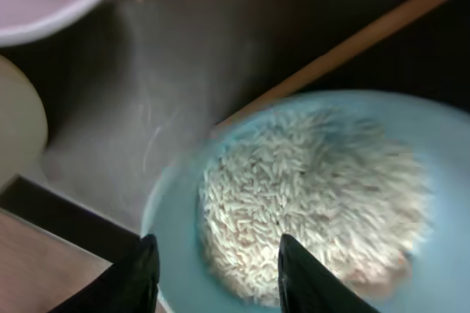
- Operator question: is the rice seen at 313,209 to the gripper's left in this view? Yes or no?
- No
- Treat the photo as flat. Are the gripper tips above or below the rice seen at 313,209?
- Below
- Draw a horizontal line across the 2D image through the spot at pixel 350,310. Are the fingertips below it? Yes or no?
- No
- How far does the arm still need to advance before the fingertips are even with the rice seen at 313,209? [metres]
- About 0.03m
